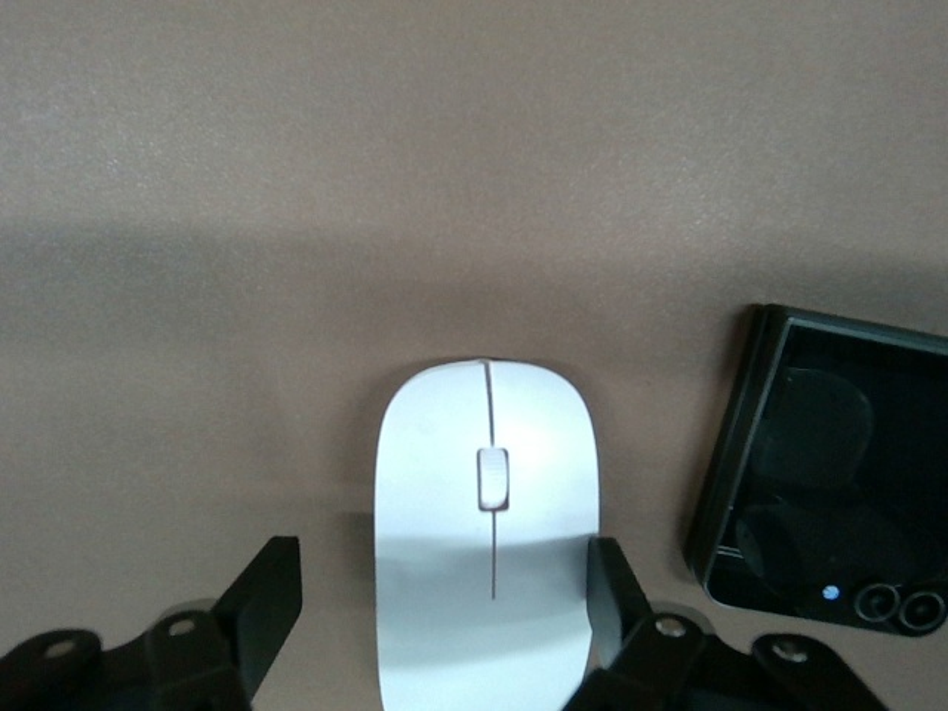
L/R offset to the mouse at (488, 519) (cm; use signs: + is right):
1.3
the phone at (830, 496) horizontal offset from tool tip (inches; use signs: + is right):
4.1
